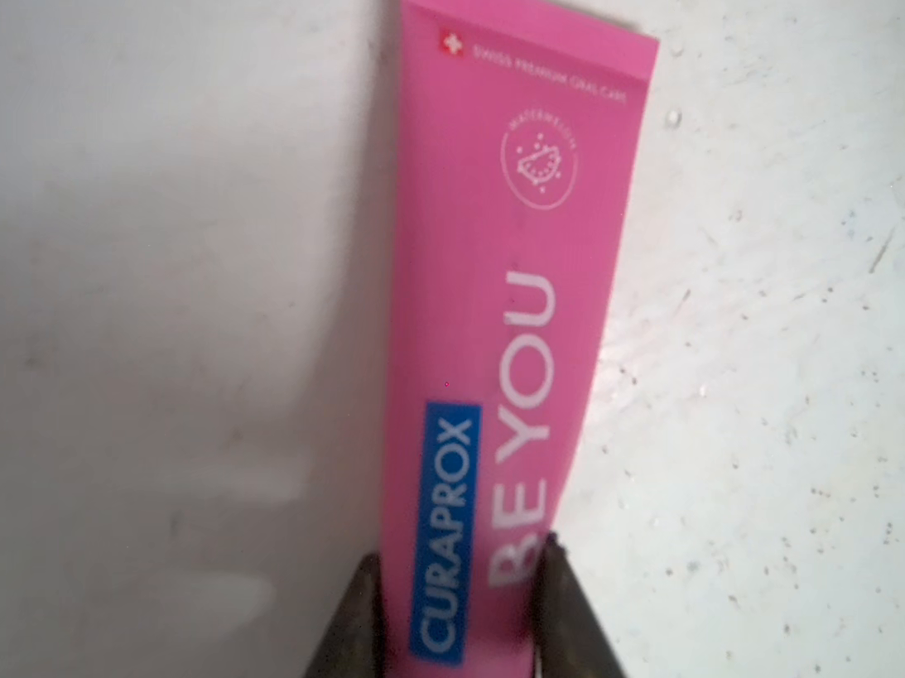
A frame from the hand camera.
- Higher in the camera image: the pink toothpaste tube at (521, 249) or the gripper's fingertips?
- The pink toothpaste tube at (521, 249)
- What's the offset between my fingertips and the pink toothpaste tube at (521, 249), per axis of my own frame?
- Right by 0.010 m; up by 0.051 m; forward by 0.014 m
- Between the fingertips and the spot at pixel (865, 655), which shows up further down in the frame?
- The spot at pixel (865, 655)
